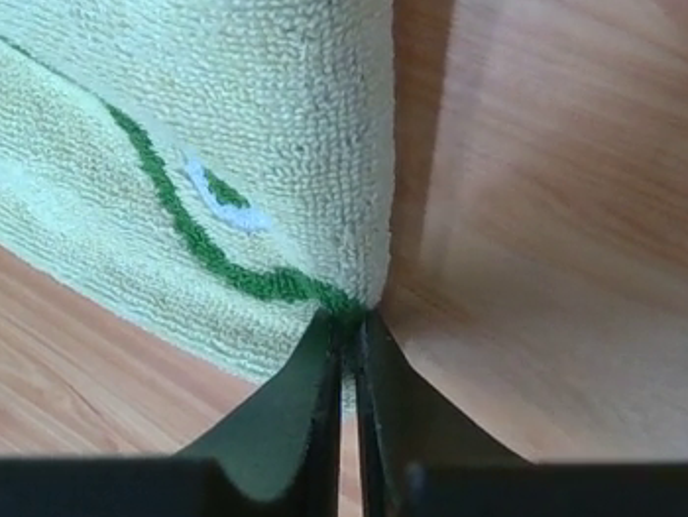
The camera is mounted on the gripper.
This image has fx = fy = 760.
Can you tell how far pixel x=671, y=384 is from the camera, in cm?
12.1 cm.
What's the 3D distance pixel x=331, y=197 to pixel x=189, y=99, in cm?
2.7 cm.
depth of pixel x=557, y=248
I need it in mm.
119 mm.
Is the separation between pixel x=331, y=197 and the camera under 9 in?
Yes.
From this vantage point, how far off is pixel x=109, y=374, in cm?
22.1 cm.
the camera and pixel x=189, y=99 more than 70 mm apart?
Yes.
